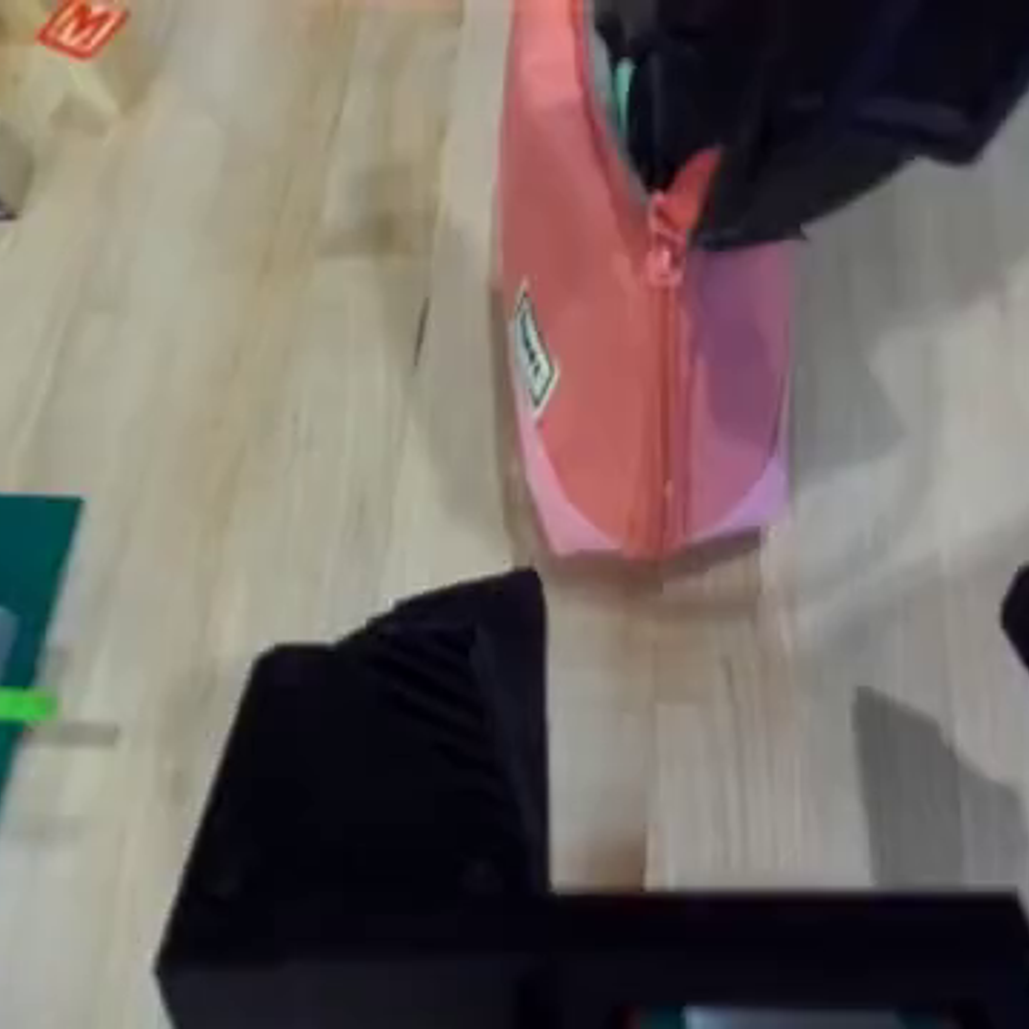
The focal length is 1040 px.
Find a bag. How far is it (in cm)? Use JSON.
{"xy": [647, 315], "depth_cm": 26.0}
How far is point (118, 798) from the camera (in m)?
0.33
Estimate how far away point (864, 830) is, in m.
0.31
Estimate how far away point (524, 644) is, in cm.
17.2
